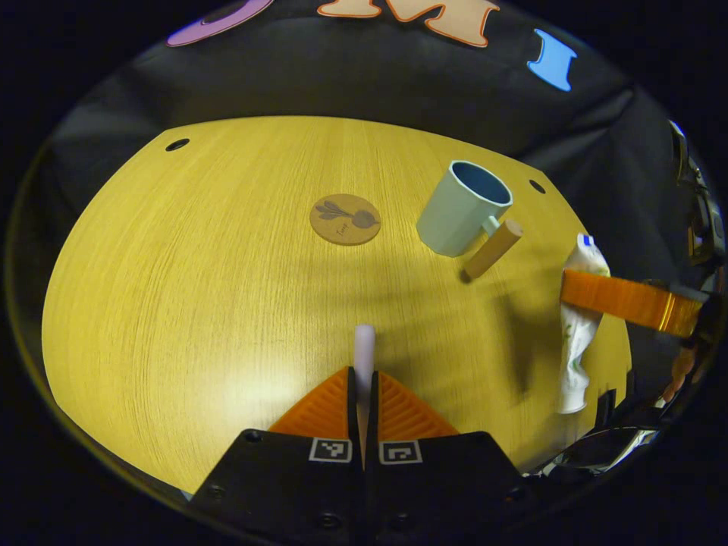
what is distance of the round cork coaster to the camera
Roughly is fine.
27 centimetres
open gripper how much for the round cork coaster? Roughly is fine.
8 centimetres
Estimate how far from the lens the cup is. Roughly is fine.
20 centimetres
In this picture, how far from the camera is the wooden handle @ (x=506, y=233)? Roughly is fine.
18 centimetres
